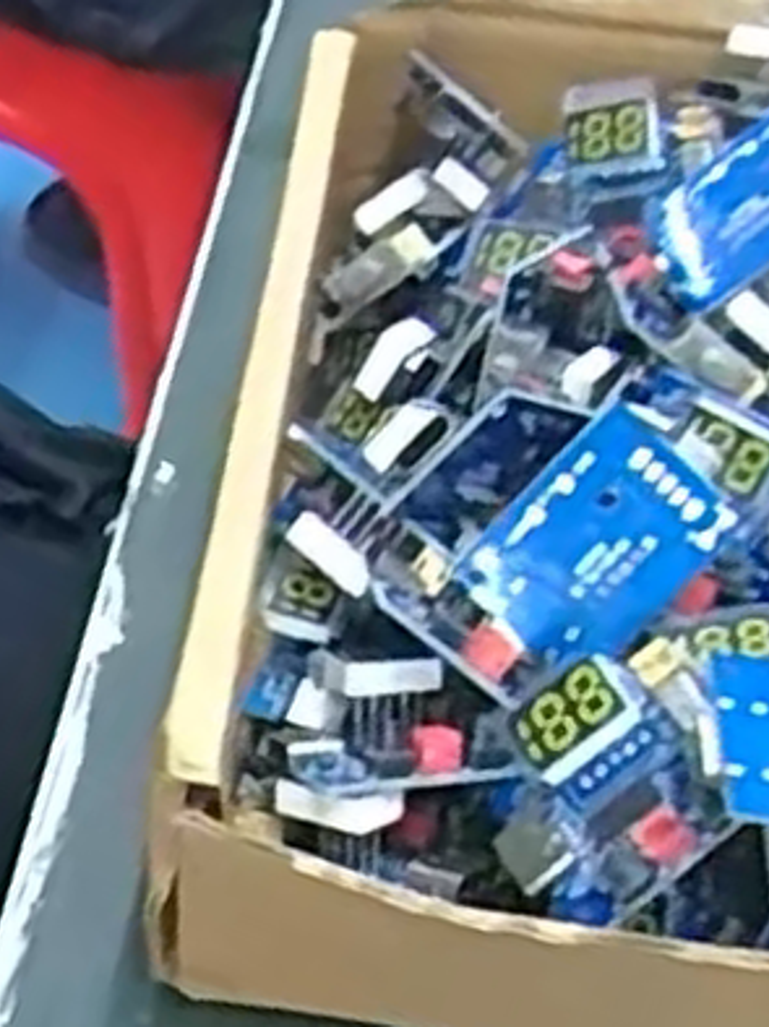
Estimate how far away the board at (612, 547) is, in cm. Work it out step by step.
Opposite edges: (688, 463), (511, 644)
True span: about 2.9 cm
Span in pixels = sqrt((688 - 511)^2 + (644 - 463)^2) = 253 px
Focal length: about 1760 px
Depth = focal length * true span / span in pixels = 1760 * 2.9 / 253 = 20.2 cm
